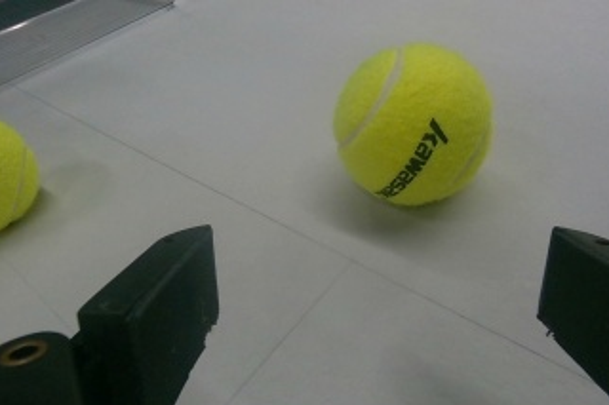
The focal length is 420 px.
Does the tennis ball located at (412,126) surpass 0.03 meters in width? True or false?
true
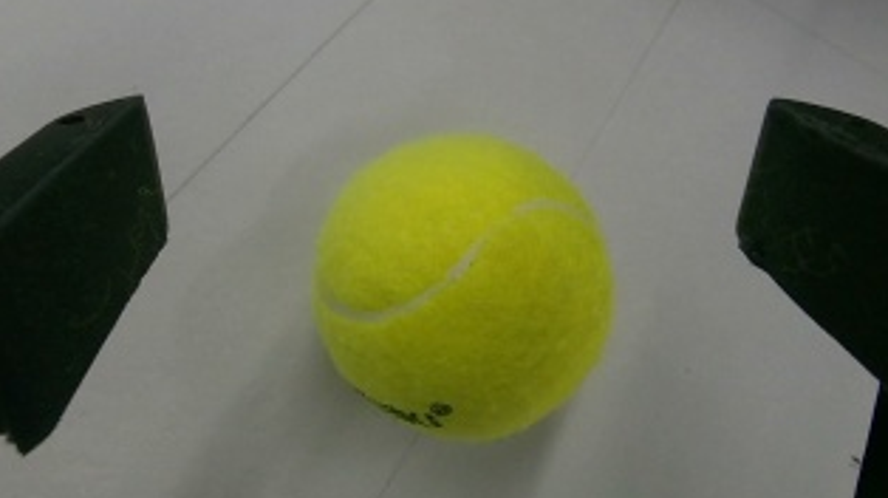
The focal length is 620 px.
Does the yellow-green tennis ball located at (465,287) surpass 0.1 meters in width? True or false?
false
